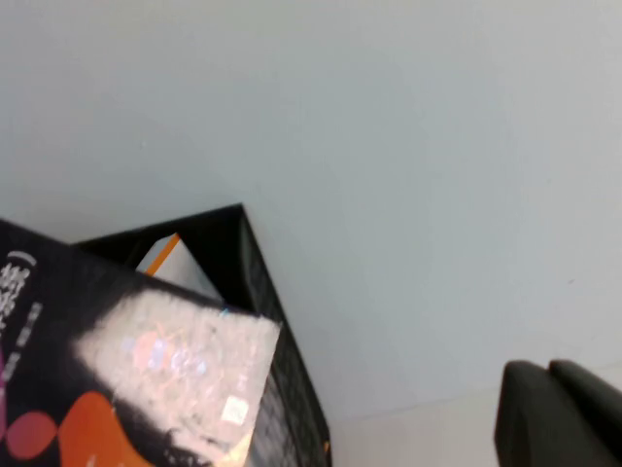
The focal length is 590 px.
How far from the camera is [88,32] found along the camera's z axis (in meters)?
0.375

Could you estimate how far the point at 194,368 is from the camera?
0.875 ft

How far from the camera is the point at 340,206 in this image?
0.445 m

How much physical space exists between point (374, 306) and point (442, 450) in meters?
0.157

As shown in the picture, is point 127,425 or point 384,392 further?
point 384,392

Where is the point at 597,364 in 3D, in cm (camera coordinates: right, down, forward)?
(27.4, 11.2, 56.6)

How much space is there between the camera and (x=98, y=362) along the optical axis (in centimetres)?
25.9

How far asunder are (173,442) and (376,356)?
1.049ft

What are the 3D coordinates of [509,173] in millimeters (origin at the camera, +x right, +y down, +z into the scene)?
(147, -53, 435)

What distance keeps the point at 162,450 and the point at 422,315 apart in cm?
31.1

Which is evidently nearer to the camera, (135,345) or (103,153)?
(135,345)

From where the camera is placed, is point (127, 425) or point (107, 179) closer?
point (127, 425)

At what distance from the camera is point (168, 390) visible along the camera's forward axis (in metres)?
0.262

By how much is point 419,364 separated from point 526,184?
0.206 meters

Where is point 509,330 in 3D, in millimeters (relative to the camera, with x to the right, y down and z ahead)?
(181, 76, 536)

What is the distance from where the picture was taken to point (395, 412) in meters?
0.595

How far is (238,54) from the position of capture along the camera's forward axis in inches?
14.96

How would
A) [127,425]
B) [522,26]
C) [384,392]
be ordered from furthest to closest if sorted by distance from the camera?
[384,392]
[522,26]
[127,425]

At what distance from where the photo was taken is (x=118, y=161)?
0.428 m

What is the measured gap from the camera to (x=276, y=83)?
390 millimetres

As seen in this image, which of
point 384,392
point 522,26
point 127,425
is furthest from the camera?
point 384,392

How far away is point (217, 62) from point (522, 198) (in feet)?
0.803

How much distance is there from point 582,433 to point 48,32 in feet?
1.271
